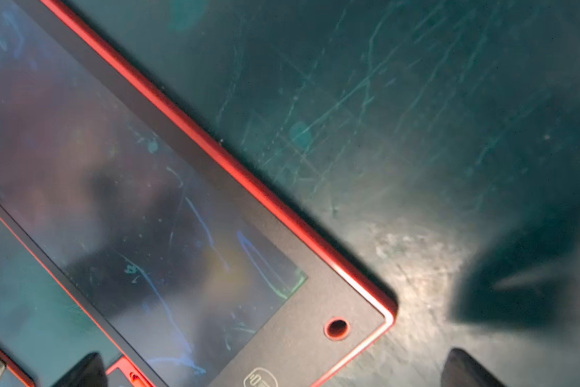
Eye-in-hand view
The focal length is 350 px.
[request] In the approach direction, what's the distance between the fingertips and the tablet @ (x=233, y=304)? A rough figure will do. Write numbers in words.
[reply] five centimetres
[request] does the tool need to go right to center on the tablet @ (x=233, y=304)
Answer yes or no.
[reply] no
